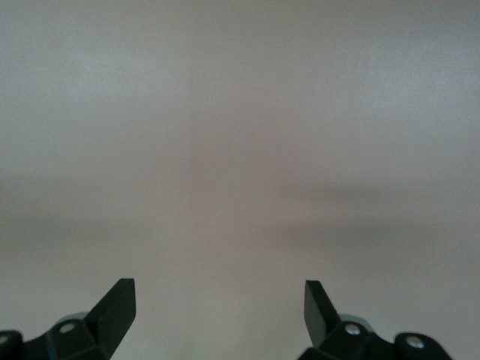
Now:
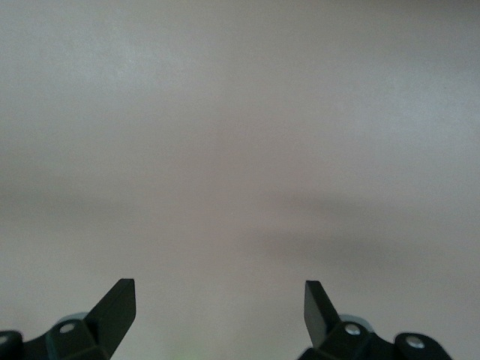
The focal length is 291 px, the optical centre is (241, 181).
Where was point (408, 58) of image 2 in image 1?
[382, 27]
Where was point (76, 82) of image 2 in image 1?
[36, 98]
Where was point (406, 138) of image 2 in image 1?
[392, 112]
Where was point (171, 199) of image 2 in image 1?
[152, 208]
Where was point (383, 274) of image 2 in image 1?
[387, 259]
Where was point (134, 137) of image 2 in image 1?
[105, 148]
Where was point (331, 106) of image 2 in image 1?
[307, 88]
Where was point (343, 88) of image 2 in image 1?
[317, 68]
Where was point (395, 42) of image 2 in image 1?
[366, 11]
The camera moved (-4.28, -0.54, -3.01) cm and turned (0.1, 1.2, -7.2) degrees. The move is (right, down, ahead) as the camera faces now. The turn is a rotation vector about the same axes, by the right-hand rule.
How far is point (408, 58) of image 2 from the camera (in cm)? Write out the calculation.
Same point in image 1: (382, 27)
Lens distortion: small
Without the rotation = (382, 27) rotated by (-0.1, -1.2, 7.2) degrees = (392, 48)
Disparity in x = 392 - 408 = -16 px
Pixels from centre = 392 - 241 = 151 px
Depth = (focal length · move right - pixels from centre · move ahead) / disparity = (291 · (-4.28) - 151 · (-3.01)) / (-16) = (-1245.48 - (-454.51)) / (-16) = -790.97 / (-16) = 49.4 cm
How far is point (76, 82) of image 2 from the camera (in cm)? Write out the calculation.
Same point in image 1: (36, 98)
Lens distortion: small
Without the rotation = (36, 98) rotated by (-0.1, -1.2, 7.2) degrees = (39, 72)
Disparity in x = 39 - 76 = -37 px
Pixels from centre = 39 - 241 = -202 px
Depth = (focal length · move right - pixels from centre · move ahead) / disparity = (291 · (-4.28) - (-202) · (-3.01)) / (-37) = (-1245.48 - 608.02) / (-37) = -1853.5 / (-37) = 50.1 cm
